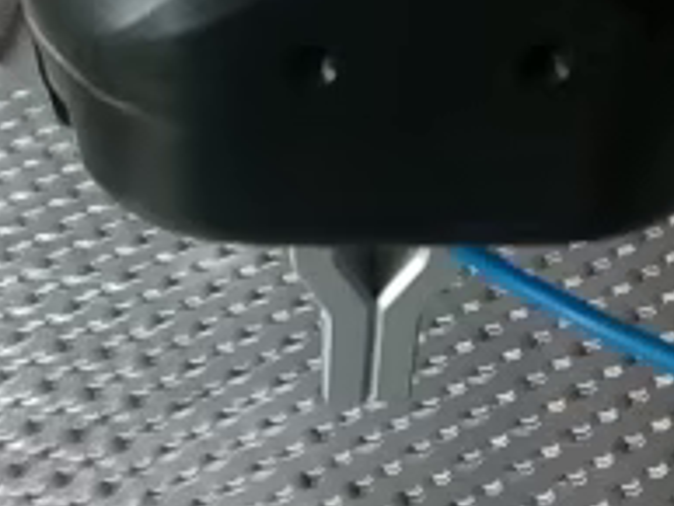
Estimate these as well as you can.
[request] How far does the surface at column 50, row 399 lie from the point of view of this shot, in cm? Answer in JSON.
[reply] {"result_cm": 44.4}
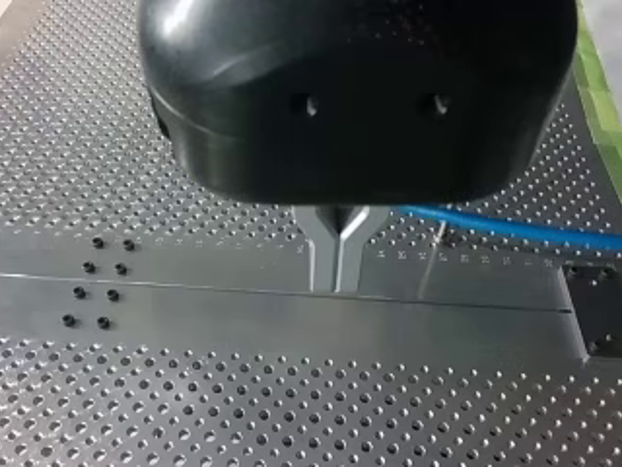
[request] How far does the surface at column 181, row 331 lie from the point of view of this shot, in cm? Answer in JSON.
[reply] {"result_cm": 50.9}
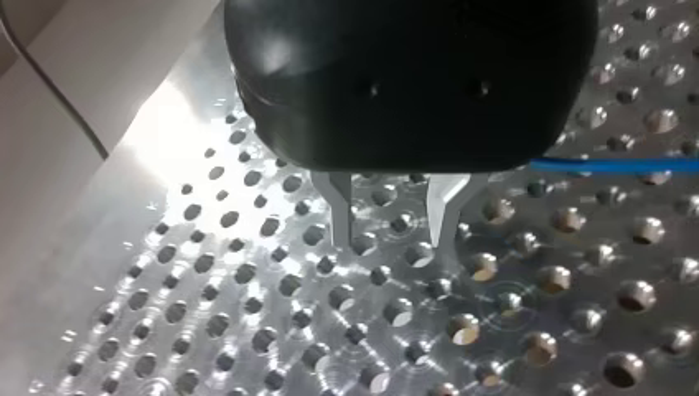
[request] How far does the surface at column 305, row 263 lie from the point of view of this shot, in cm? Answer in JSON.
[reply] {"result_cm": 17.4}
